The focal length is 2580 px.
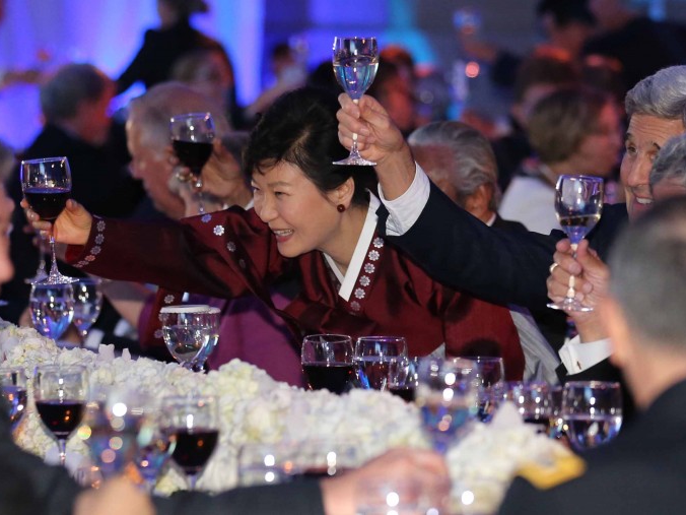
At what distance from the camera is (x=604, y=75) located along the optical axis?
42.8 feet

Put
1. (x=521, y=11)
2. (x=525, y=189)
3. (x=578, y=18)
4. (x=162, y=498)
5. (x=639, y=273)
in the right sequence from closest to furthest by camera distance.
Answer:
1. (x=639, y=273)
2. (x=162, y=498)
3. (x=525, y=189)
4. (x=578, y=18)
5. (x=521, y=11)

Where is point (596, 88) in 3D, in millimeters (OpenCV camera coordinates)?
(1110, -739, 11310)

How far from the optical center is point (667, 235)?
309cm

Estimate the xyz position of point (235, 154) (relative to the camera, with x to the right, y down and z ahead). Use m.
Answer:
(-0.34, -0.33, 8.16)

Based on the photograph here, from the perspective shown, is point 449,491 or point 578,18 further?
point 578,18

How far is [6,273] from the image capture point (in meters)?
3.69

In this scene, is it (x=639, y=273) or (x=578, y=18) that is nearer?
(x=639, y=273)

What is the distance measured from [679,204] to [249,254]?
11.7 ft

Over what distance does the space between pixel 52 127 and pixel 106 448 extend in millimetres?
7926

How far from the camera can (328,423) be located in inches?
155

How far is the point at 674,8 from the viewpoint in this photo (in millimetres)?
19605

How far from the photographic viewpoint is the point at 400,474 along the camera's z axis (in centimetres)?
336

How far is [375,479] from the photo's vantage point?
3363mm

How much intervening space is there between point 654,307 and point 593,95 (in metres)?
7.46

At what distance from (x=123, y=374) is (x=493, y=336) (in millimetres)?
1422

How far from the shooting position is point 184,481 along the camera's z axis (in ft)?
13.7

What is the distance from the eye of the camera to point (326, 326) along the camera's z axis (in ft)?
21.1

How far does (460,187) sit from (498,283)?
2.06 meters

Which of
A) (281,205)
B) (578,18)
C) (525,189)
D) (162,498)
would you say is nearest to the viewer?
(162,498)

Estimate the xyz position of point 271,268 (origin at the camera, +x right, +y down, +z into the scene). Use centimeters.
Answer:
(-19, 3, 677)

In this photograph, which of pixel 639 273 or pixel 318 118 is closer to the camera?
pixel 639 273

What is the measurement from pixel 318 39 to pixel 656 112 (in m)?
13.2
